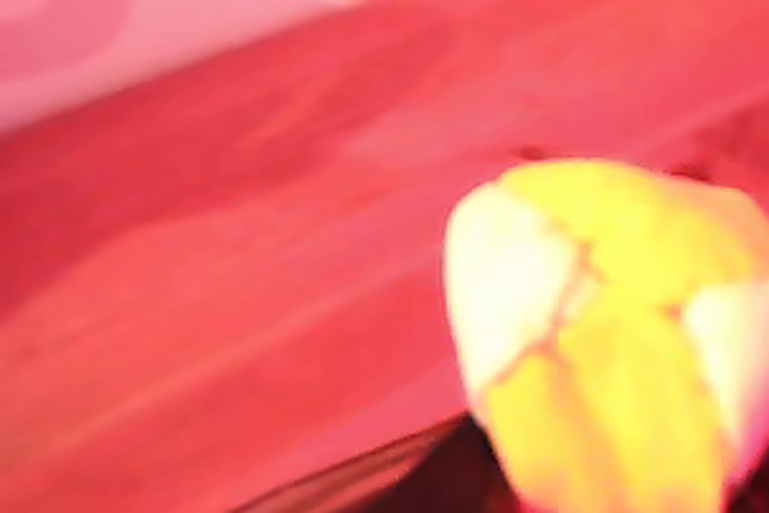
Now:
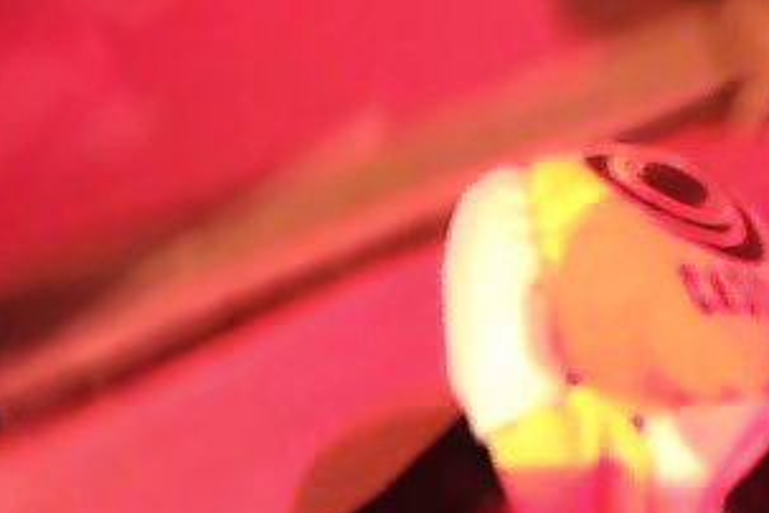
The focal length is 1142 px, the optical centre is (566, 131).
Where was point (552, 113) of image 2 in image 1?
out of view
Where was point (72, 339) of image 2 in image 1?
out of view
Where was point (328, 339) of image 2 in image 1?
out of view
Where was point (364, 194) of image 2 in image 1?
out of view
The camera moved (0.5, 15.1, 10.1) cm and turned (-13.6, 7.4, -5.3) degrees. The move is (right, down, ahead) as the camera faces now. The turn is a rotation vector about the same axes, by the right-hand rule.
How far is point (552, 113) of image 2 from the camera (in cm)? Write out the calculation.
Same point in image 1: out of view, so can't triangulate
Estimated depth ≈ 20.1 cm
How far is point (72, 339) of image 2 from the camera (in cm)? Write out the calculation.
Same point in image 1: out of view, so can't triangulate
Estimated depth ≈ 16.6 cm
